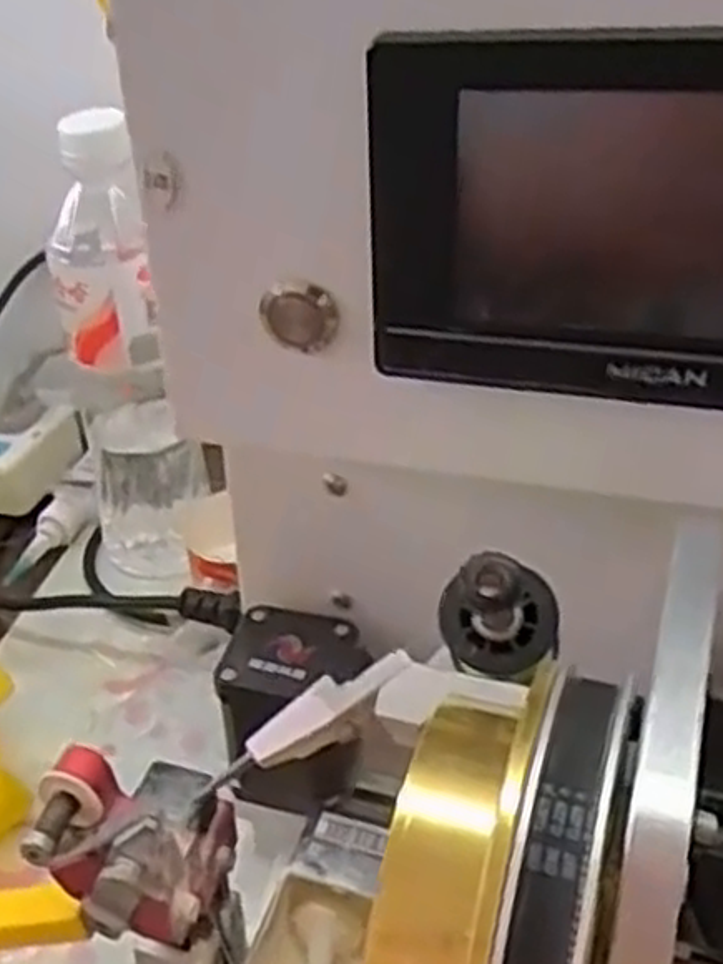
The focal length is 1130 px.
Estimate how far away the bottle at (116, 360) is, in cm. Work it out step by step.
Opposite edges: (76, 111), (171, 581)
Real span ≈ 23.5 cm
Span in pixels = √((171 − 76)² + (581 − 111)²) = 480 px
Distance from the camera = focal length × real span ÷ span in pixels = 1130 × 23.5 ÷ 480 = 55.3 cm
